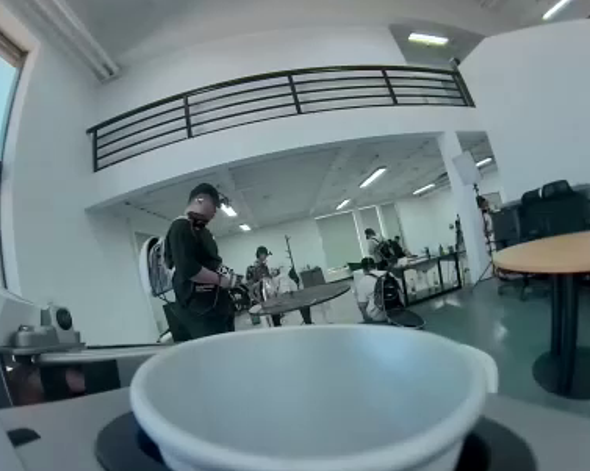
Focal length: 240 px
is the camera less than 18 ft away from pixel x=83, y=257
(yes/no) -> Yes.
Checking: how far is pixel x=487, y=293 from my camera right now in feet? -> 8.3 ft.
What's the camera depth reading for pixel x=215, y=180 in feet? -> 13.4 ft.
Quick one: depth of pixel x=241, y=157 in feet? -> 10.1 ft.
